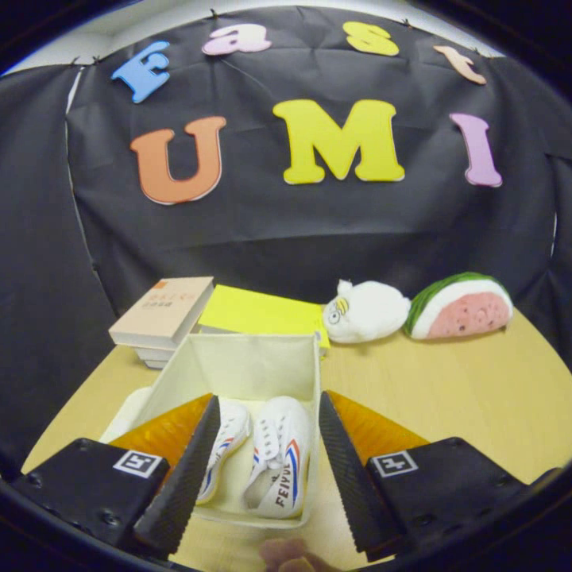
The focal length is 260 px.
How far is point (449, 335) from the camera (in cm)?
46.6
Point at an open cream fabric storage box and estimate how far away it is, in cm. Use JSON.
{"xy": [241, 361], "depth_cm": 35.3}
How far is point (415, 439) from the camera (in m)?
0.081
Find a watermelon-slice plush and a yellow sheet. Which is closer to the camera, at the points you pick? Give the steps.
Watermelon-slice plush: at (460, 305), depth ≈ 43.6 cm
Yellow sheet: at (261, 311), depth ≈ 54.3 cm
Compare the depths: 43.6 < 54.3
Closer to the camera: watermelon-slice plush
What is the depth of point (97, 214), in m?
0.689
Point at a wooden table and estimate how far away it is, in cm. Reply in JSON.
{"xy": [456, 405], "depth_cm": 31.4}
